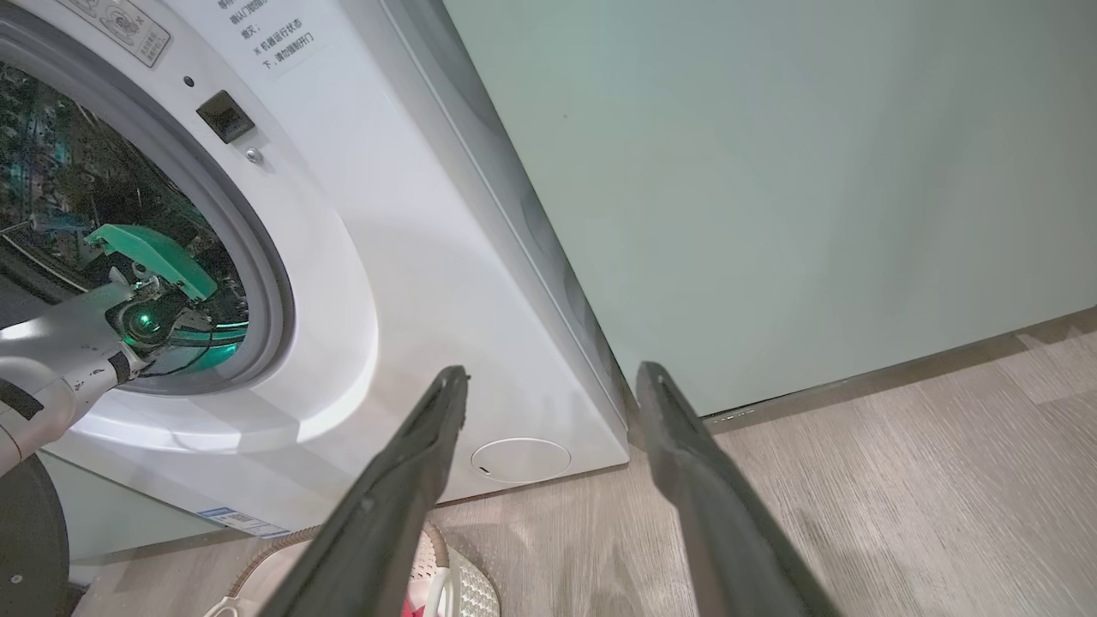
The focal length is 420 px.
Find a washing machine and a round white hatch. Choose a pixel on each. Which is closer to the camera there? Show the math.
Washing machine: at (412, 258), depth ~ 27.2 cm
Round white hatch: at (520, 459), depth ~ 47.1 cm
Compare the depths: 27.2 < 47.1
Closer: washing machine
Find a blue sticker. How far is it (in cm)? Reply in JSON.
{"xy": [232, 518], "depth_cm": 58.6}
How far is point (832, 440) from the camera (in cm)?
44.7
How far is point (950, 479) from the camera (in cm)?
37.9
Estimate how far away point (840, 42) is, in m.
0.198
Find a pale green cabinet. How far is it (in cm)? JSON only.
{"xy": [770, 171], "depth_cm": 24.5}
